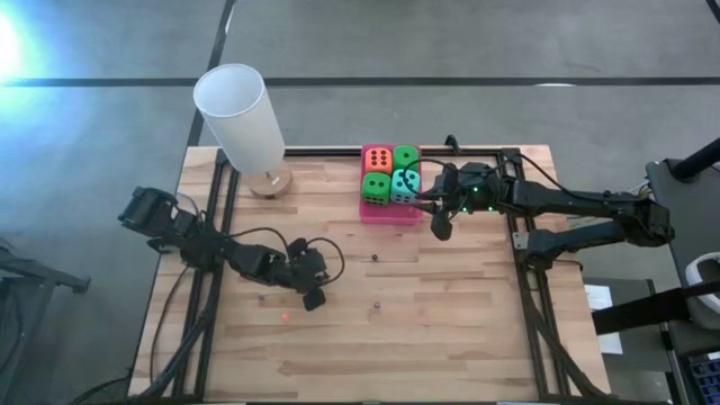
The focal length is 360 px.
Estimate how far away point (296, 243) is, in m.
0.961
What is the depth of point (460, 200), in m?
0.805
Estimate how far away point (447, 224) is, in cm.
82.5
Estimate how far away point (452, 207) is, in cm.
83.3
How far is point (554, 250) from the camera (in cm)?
87.8
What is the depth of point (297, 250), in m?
0.954
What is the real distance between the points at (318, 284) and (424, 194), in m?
0.357
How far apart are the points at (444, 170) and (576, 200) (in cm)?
28.8
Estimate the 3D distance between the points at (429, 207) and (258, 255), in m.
0.412
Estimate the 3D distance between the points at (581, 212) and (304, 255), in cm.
62.1
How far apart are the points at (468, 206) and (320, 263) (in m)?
0.378
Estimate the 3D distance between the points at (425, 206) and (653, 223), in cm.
44.5
